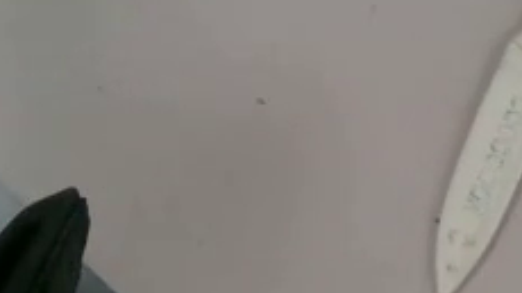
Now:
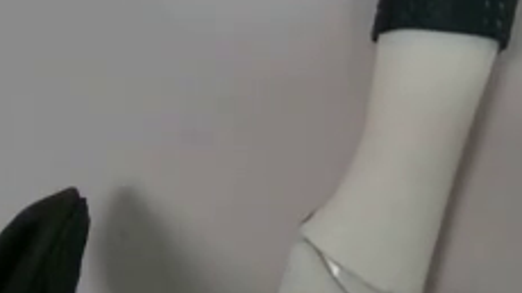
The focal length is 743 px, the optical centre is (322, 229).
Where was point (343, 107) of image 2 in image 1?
out of view
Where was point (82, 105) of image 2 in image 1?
out of view
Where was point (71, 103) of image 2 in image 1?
out of view
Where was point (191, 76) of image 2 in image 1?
out of view
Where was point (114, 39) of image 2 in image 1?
out of view
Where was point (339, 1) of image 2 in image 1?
out of view
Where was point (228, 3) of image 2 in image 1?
out of view
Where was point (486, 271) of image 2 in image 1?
out of view
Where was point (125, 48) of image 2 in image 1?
out of view
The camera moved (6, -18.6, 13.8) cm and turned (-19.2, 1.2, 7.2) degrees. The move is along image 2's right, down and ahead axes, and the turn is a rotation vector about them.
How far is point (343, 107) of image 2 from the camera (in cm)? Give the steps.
In image 1: out of view, so can't triangulate
Estimated depth ≈ 12.0 cm
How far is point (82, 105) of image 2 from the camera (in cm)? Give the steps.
In image 1: out of view, so can't triangulate
Estimated depth ≈ 12.2 cm
